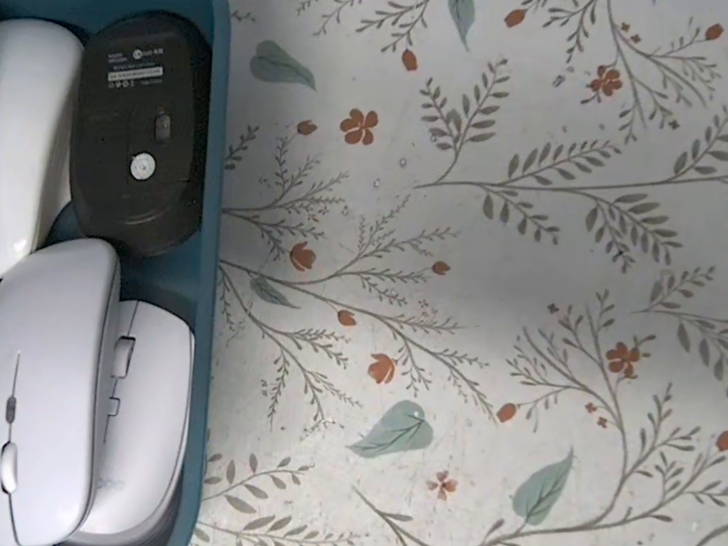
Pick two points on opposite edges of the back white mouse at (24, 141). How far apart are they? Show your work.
Physical size ≈ 9.4 cm
Opposite edges: (22, 258), (28, 19)
Size in pixels = √((28 − 22)² + (258 − 19)²) = 239 px
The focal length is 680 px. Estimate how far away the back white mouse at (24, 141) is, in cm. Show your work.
Distance = focal length × physical size / size in pixels = 680 × 9.4 / 239 = 26.7 cm
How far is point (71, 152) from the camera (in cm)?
27.6
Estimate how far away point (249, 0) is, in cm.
31.0
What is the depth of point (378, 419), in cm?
27.5
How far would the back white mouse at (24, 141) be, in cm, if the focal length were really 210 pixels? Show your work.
Distance = focal length × physical size / size in pixels = 210 × 9.4 / 239 = 8.3 cm
